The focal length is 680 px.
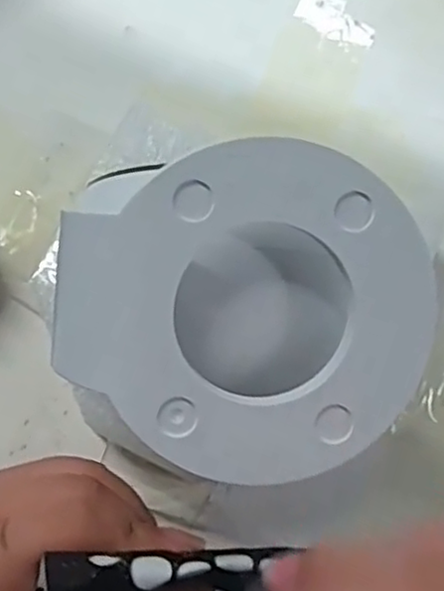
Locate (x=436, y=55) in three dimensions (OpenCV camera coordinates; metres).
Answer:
(0.114, -0.130, 0.367)

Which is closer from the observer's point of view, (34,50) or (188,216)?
(188,216)

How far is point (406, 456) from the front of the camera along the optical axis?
0.978 feet

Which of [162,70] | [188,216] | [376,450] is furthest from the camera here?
[162,70]

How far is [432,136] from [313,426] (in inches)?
8.33

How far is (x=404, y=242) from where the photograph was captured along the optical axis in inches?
7.38

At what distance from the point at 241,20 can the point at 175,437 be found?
0.259 m

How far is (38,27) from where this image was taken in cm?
35.2

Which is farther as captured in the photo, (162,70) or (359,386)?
(162,70)

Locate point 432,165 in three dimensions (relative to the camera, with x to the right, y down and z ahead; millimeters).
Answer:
(103, -66, 344)

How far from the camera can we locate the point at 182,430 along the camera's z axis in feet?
0.609

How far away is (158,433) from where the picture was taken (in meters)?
0.185

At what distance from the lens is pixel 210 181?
17.4cm

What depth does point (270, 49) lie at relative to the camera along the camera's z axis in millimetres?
357

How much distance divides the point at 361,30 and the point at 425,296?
22.9cm

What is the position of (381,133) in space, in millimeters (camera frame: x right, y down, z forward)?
(80, -83, 346)

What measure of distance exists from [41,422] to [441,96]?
258 mm

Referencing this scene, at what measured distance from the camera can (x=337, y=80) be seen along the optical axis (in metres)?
0.353

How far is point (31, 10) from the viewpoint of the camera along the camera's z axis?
0.355 m

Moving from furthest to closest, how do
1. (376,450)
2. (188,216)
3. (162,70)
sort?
1. (162,70)
2. (376,450)
3. (188,216)

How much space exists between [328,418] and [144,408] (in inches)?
1.98
